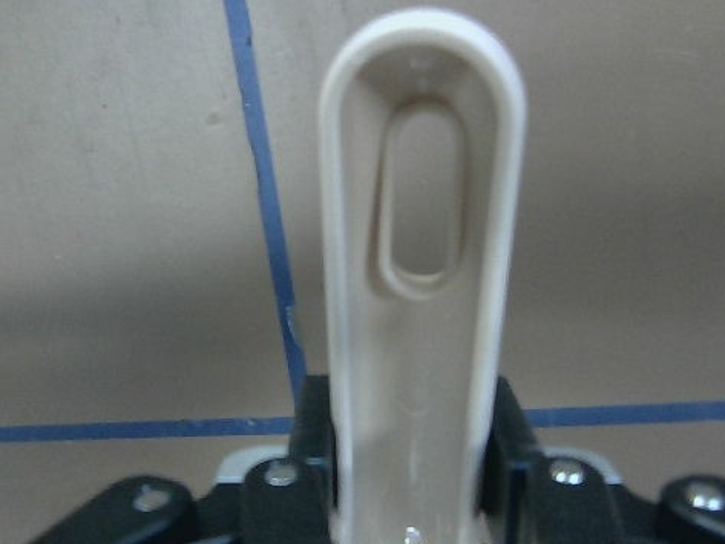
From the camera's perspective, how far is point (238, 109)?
334 mm

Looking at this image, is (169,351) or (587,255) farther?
(169,351)

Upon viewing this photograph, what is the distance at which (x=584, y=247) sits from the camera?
32.6 centimetres

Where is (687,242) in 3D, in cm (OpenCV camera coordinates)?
(14.2, -1.3, 31.3)

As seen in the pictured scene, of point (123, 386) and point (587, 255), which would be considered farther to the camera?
point (123, 386)

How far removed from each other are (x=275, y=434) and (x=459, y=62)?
0.276 metres

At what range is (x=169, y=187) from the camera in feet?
1.140

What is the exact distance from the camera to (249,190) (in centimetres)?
34.3

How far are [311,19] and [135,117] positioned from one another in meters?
0.099

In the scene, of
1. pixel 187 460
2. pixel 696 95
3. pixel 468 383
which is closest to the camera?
pixel 468 383

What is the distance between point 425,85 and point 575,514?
8.6cm

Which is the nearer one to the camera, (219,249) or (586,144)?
(586,144)

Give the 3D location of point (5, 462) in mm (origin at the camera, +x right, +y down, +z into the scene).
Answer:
(-208, 110, 410)

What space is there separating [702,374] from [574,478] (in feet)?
0.830

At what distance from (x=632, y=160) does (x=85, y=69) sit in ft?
0.852

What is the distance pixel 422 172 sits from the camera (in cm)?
33.1

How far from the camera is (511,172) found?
0.484 feet

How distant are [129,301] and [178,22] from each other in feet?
0.466

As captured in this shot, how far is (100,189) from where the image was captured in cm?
35.4

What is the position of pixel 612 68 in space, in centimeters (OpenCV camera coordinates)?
(10.6, -8.7, 30.1)

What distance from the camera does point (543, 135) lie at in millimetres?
314

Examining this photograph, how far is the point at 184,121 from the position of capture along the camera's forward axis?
13.34 inches

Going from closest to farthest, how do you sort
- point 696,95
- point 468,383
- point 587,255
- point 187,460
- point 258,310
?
point 468,383 < point 696,95 < point 587,255 < point 258,310 < point 187,460
